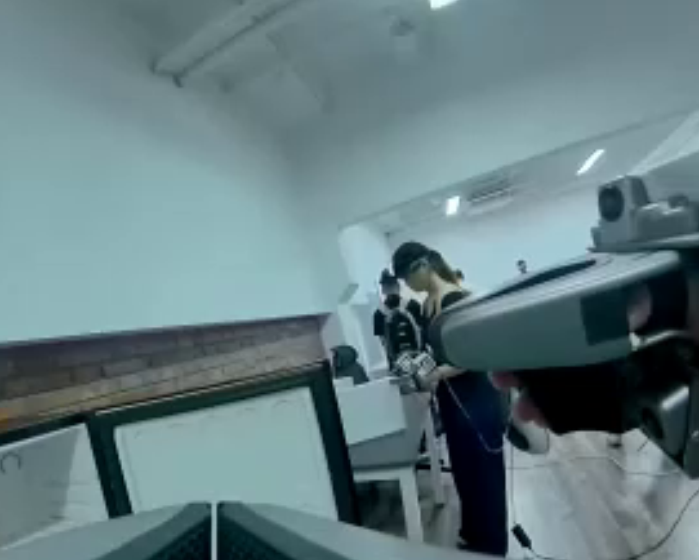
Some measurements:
Q1. Can you estimate how far the surface at (393,127) is from the surface at (83,220) in meters? Leave out the unit.
A1. 2.54

Q2. Which is nearer to us in this shot, the surface at (563,150) or the surface at (166,470)?
A2. surface at (166,470)

Q3. I'd like to know how much farther the surface at (537,63) is than the surface at (236,274) from where the camera is. Give it in meters. Leave out the unit.
A3. 0.92

Q4. How far does the camera sit from the surface at (393,127) in meters? Leave out the unit.
A4. 3.02

Q5. The surface at (83,220) or the surface at (117,210): which one is farther away from the camera?
A5. surface at (117,210)

